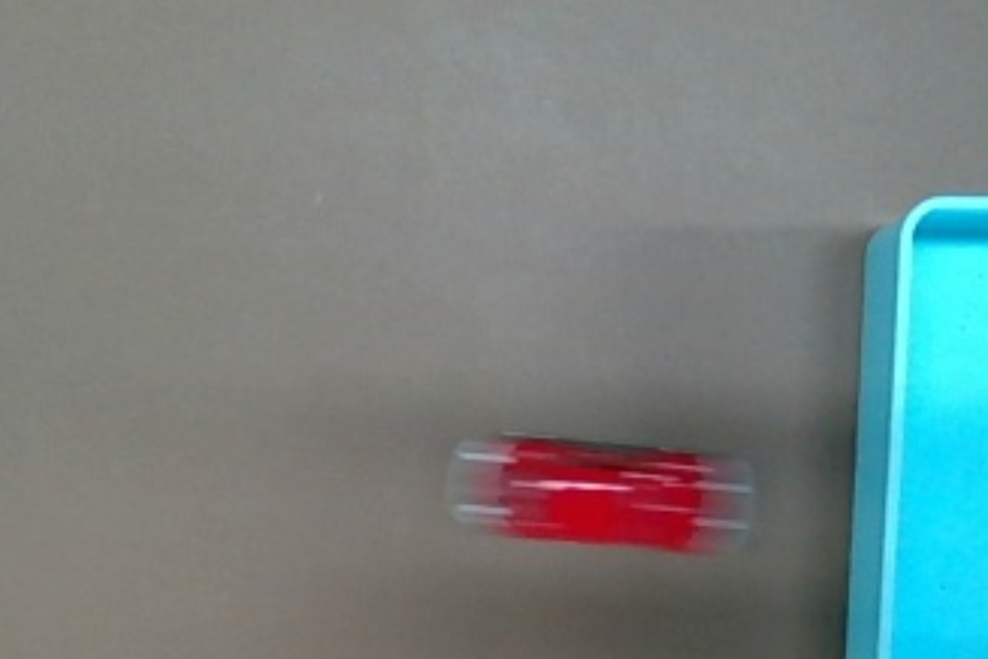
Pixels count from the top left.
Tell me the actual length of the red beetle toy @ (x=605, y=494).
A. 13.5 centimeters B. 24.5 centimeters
A. 13.5 centimeters
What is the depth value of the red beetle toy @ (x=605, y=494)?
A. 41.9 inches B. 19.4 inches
B. 19.4 inches
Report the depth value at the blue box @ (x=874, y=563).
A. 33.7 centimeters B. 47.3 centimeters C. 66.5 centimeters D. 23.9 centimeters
B. 47.3 centimeters
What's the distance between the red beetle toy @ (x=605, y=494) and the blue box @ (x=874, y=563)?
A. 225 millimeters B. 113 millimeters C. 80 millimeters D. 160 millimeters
B. 113 millimeters
